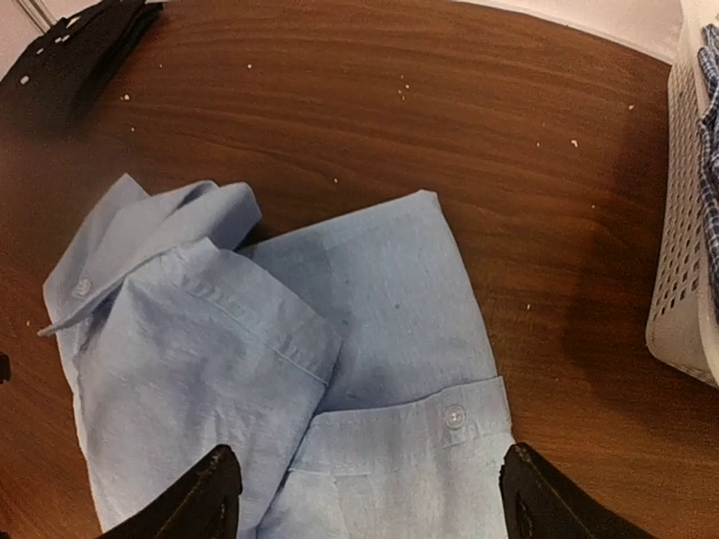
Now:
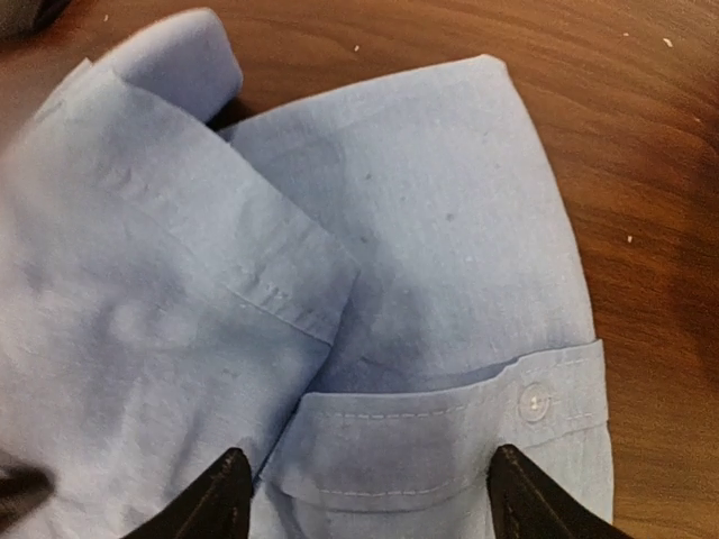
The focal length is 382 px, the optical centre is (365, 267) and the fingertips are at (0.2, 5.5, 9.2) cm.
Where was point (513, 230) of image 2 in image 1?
[437, 312]
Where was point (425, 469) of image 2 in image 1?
[388, 452]
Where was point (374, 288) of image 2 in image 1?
[353, 351]
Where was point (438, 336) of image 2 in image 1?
[391, 379]
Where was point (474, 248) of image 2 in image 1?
[412, 325]
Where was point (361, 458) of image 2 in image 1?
[350, 447]
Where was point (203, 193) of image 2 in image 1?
[254, 297]
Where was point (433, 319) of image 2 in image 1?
[387, 369]
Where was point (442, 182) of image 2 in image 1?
[392, 284]
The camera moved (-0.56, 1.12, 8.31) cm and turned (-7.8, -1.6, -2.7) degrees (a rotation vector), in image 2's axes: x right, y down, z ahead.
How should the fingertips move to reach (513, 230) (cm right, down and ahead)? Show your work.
In image 1: (437, 312)
Lens distortion: too large to triangulate
Depth ≈ 12.6 cm
Right of the camera ≈ 5.2 cm
Down from the camera ≈ -1.3 cm
From the fingertips = (right, down, depth) - fingertips = (5.2, -1.3, 12.6) - (0.2, 5.5, 9.2) = (5.0, -6.8, 3.4) cm
Between the fingers? no
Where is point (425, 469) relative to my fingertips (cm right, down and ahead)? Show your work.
In image 1: (388, 452)
Lens distortion: too large to triangulate
Depth ≈ 8.9 cm
Right of the camera ≈ 1.6 cm
Down from the camera ≈ 5.3 cm
From the fingertips = (right, down, depth) - fingertips = (1.6, 5.3, 8.9) - (0.2, 5.5, 9.2) = (1.4, -0.2, -0.3) cm
Between the fingers? yes
